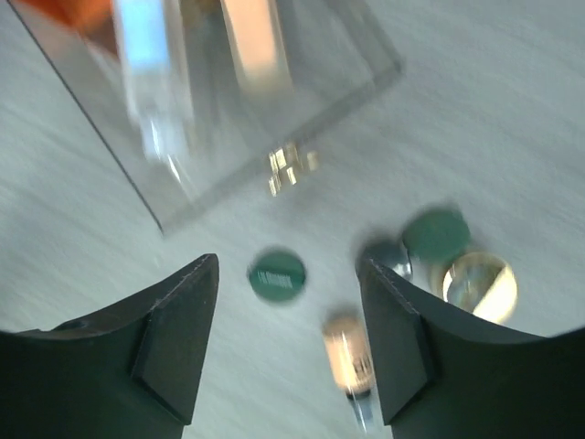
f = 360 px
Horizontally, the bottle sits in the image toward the left.
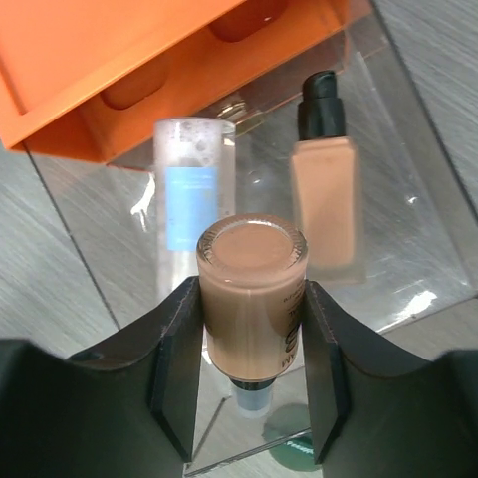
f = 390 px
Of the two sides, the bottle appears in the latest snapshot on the right.
